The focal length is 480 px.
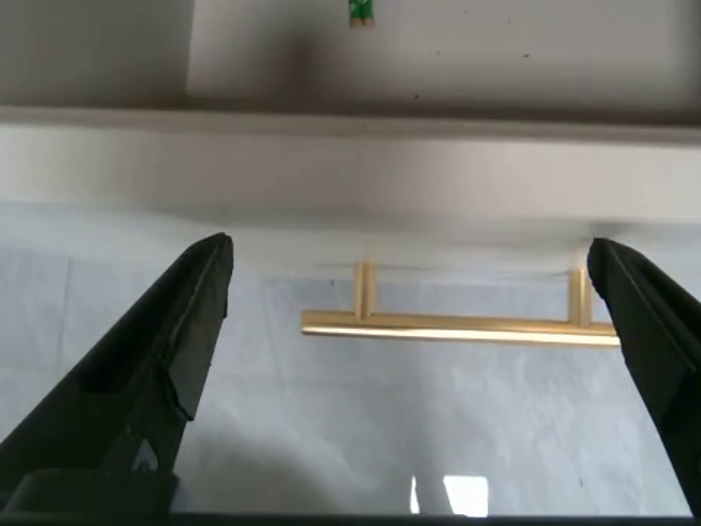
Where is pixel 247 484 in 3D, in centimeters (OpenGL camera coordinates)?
(-13.9, -30.1, -65.6)

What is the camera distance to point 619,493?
599 mm

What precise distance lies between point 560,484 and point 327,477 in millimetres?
307

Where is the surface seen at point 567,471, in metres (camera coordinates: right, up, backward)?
(0.284, -0.273, -0.605)

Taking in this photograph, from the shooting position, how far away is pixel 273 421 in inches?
25.02

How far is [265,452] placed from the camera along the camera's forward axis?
650mm

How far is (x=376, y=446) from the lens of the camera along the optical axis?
0.64 meters

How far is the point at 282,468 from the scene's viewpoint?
2.134ft

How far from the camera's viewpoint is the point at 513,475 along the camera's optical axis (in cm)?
62.1

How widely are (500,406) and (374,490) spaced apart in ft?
0.67

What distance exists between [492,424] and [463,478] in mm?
87

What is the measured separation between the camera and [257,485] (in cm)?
65.6

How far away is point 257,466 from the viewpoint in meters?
0.65

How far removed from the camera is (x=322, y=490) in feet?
2.13

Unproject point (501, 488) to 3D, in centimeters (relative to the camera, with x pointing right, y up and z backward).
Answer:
(20.3, -30.3, -62.5)

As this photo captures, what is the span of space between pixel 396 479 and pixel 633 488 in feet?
1.00
